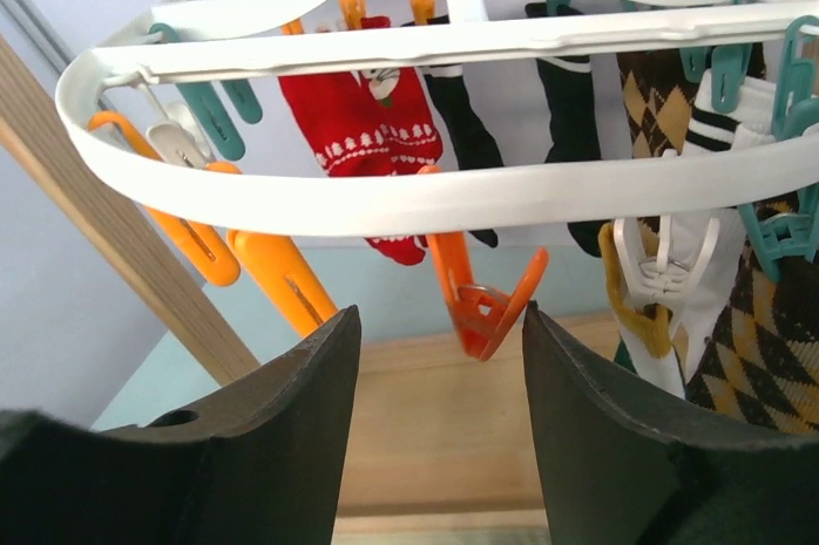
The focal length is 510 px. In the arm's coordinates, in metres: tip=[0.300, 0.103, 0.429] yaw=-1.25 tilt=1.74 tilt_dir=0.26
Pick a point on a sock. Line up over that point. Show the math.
Sock: pixel (816, 333)
Spot straight below the gripper: (439, 321)
Error right in the image ~ 0.123 m
Error up in the image ~ 0.018 m, ignoring height (the point only appears below the landing spot because of the viewpoint)
Image right, in the arm's axes = (cos(yaw), sin(yaw)) = (cos(-1.25), sin(-1.25)) = (0.315, -0.949)
Image up, in the arm's axes = (-sin(yaw), cos(yaw)) = (0.949, 0.315)
Move = error right * image right + error up * image up = 0.123 * (0.315, -0.949) + 0.018 * (0.949, 0.315) = (0.056, -0.111) m
Target = tip + move = (0.300, 0.103) + (0.056, -0.111) = (0.356, -0.008) m
Length of the move = sqrt(0.056**2 + (-0.111)**2) = 0.124 m
Already lined up (within 0.02 m)? 0.124 >= 0.02, so no
